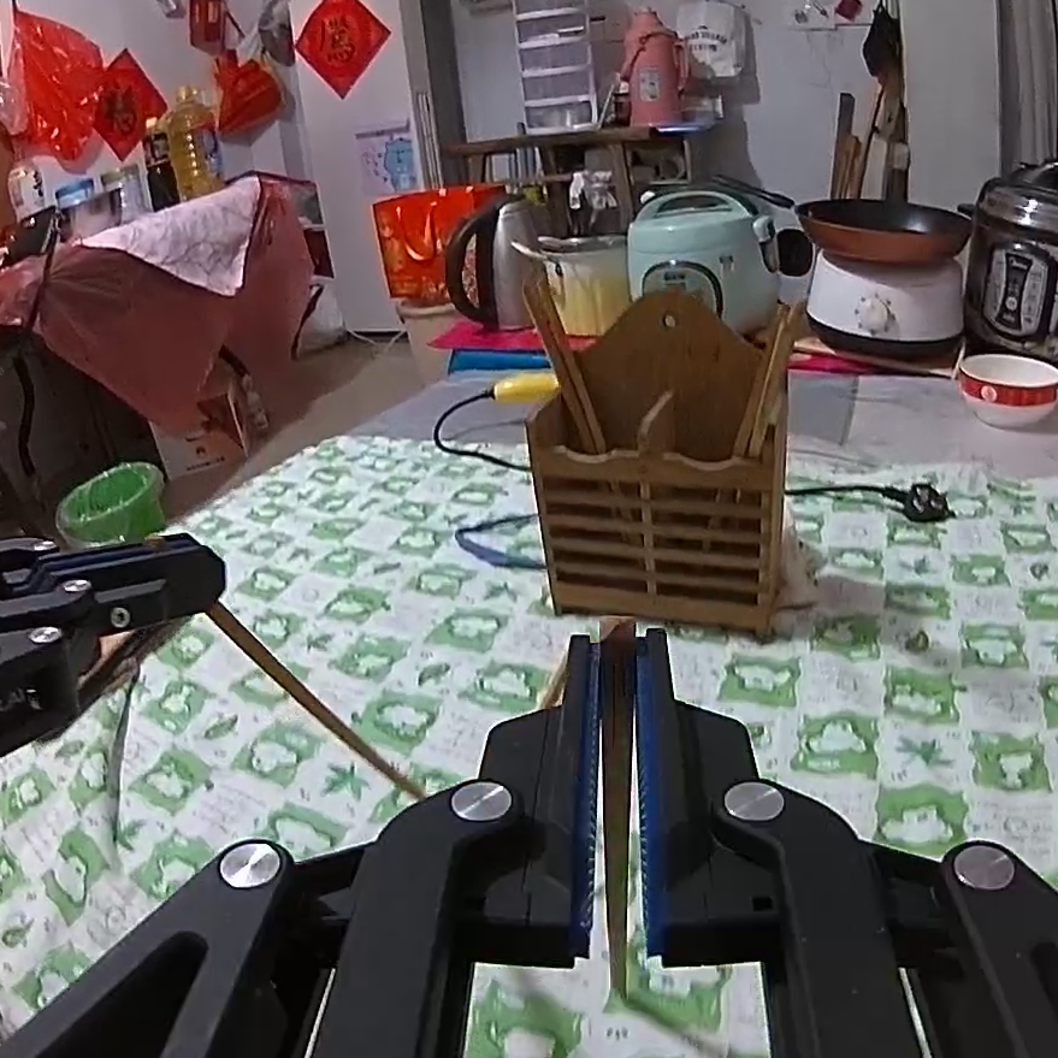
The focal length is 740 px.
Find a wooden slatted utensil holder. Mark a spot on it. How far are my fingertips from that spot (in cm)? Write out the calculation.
Where the fingertips would meet: pixel (626, 672), depth ≈ 12.9 cm
Wooden slatted utensil holder: pixel (662, 526), depth ≈ 43.3 cm
Forward = object depth − fingertip depth = 43.3 − 12.9 = 30.4 cm
Right of the fingertips ≈ 2.3 cm
Down from the fingertips ≈ -0.2 cm
Total distance = √(forward² + right² + down²) = √(30.4² + 2.3² + (-0.2)²) = 30.5 cm
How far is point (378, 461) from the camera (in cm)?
75.9
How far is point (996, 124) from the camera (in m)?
1.921
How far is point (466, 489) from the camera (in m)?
0.671
